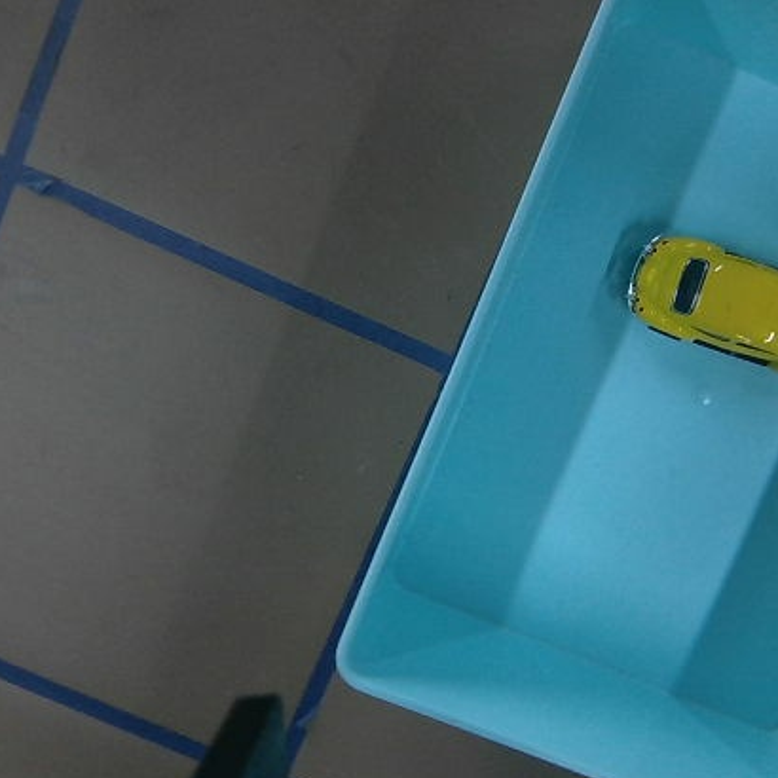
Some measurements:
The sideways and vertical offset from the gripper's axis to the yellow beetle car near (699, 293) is 8.6 cm right and 7.6 cm up.
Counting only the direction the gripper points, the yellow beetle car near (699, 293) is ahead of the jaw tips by 25.1 cm.
